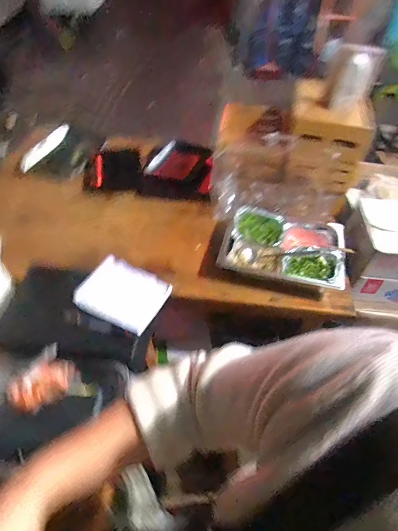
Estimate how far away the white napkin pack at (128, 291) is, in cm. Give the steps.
Opposite edges: (84, 279), (158, 313)
Real size ~ 17.8 cm
Apparent size = sqrt((158 - 84)**2 + (313 - 279)**2) = 81 px
Focal length ~ 330 px
Depth = focal length * real size / apparent size = 330 * 17.8 / 81 = 72.5 cm
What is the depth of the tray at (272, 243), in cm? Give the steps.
Opposite edges: (223, 237), (344, 261)
Real size ~ 34.2 cm
Apparent size = sqrt((344 - 223)**2 + (261 - 237)**2) = 123 px
Depth = focal length * real size / apparent size = 330 * 34.2 / 123 = 91.8 cm
